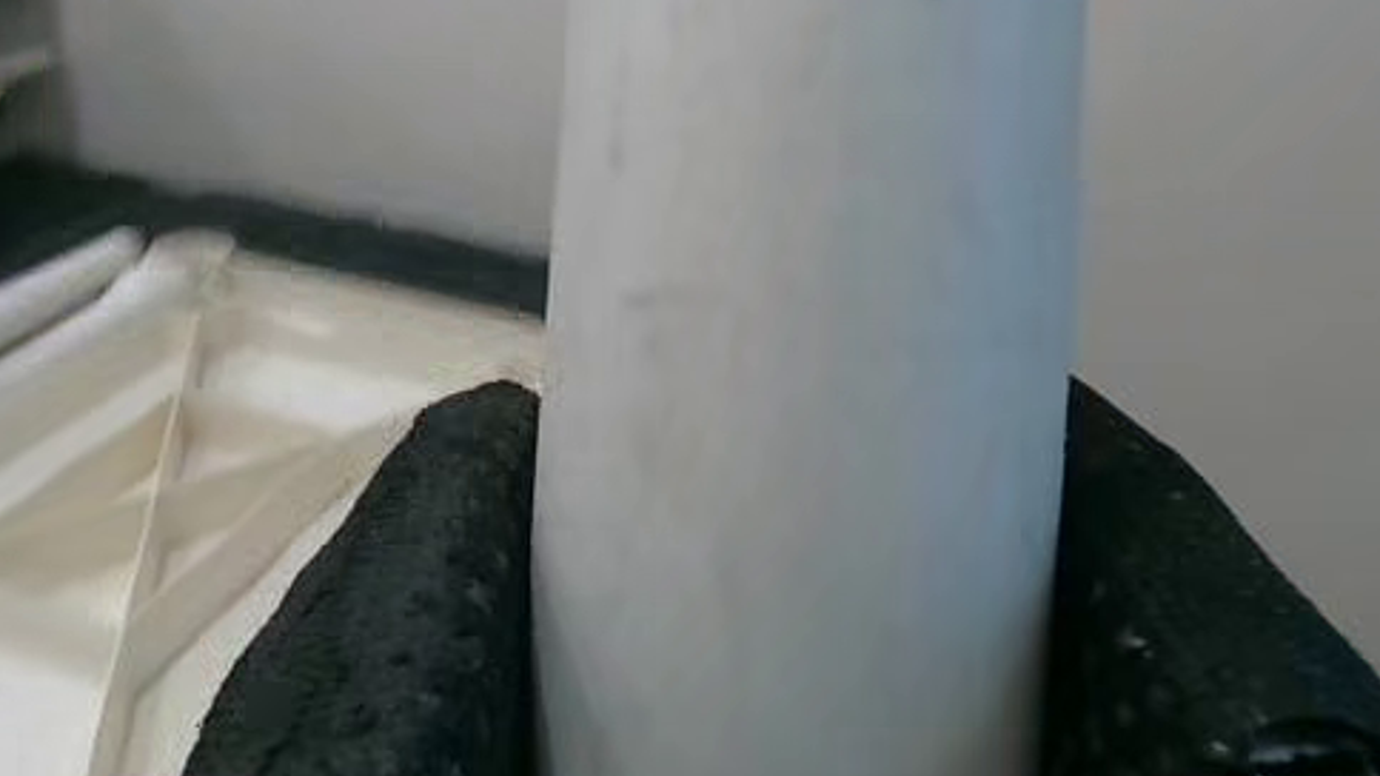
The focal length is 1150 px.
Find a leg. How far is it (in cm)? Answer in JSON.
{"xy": [814, 320], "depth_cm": 6.2}
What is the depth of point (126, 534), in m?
0.500
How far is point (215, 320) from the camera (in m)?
0.701
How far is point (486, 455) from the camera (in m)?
0.077
